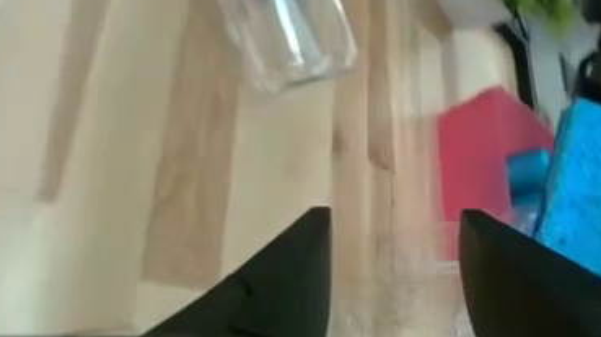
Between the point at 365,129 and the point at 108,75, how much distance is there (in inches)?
8.35

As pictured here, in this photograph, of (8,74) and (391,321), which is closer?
(8,74)

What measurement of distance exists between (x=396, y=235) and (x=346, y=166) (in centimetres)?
7.3

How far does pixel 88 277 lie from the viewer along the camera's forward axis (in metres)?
0.250

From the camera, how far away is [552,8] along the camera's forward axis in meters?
0.493

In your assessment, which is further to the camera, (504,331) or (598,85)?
(598,85)

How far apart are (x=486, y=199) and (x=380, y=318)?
0.149 m

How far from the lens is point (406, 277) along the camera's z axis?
42.0cm

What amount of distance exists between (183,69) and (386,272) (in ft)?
0.691

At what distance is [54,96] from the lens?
0.841 feet

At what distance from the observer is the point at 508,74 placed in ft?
2.291

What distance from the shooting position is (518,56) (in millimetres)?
735

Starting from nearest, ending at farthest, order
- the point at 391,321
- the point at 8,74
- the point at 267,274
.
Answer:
the point at 267,274 < the point at 8,74 < the point at 391,321

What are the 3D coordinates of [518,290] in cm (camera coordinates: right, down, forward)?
(3.2, 1.8, 7.6)

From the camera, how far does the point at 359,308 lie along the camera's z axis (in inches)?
14.65

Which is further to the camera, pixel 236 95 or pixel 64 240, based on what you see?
pixel 236 95

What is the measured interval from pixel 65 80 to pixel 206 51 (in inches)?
3.55

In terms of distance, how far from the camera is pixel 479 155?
0.474 meters

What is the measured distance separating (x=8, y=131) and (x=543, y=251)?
23.0 centimetres

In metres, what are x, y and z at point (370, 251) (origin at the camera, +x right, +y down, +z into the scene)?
(0.053, 0.061, 0.394)

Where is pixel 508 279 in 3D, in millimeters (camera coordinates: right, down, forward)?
(32, 17, 79)

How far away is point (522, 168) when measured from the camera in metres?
0.457

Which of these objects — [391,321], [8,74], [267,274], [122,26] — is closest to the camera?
[267,274]
